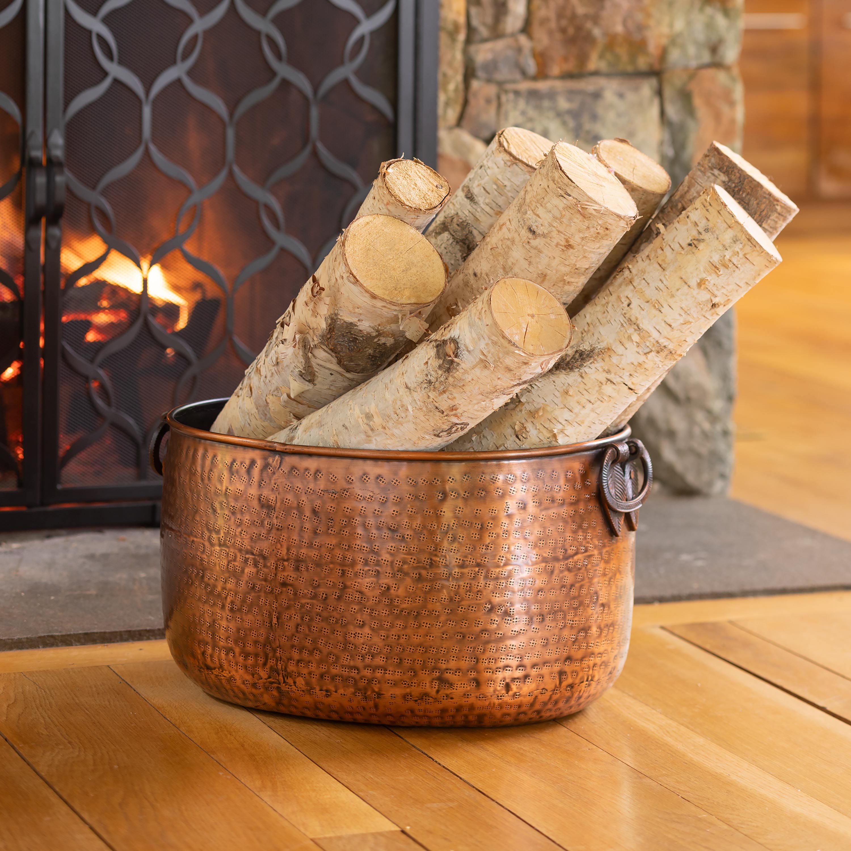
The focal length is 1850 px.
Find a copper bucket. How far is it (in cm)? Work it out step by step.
Position in the image: (399, 576)
Edge pixels: (161, 559), (631, 590)
Span in pixels = √((631 − 161)² + (590 − 559)²) = 471 px
Real span ≈ 43.1 cm
Distance = focal length × real span / span in pixels = 1850 × 43.1 / 471 = 169.3 cm
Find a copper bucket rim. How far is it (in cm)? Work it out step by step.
Position in the image: (379, 453)
Edge pixels: (155, 432), (621, 442)
Span in pixels = √((621 − 155)² + (442 − 432)²) = 466 px
Real span ≈ 42.2 cm
Distance = focal length × real span / span in pixels = 1850 × 42.2 / 466 = 167.5 cm
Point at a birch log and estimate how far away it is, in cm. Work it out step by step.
Position in the image: (638, 327)
Edge pixels: (452, 447), (751, 219)
Span in pixels = √((751 − 452)² + (447 − 219)²) = 376 px
Real span ≈ 34.6 cm
Distance = focal length × real span / span in pixels = 1850 × 34.6 / 376 = 170.2 cm
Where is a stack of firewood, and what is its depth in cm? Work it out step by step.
Position in the image: (511, 297)
Edge pixels: (213, 429), (787, 199)
Span in pixels = √((787 − 213)² + (429 − 199)²) = 618 px
Real span ≈ 56.9 cm
Distance = focal length × real span / span in pixels = 1850 × 56.9 / 618 = 170.3 cm
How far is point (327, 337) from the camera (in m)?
1.71
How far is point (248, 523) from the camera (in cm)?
168.9
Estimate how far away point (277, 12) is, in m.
2.36
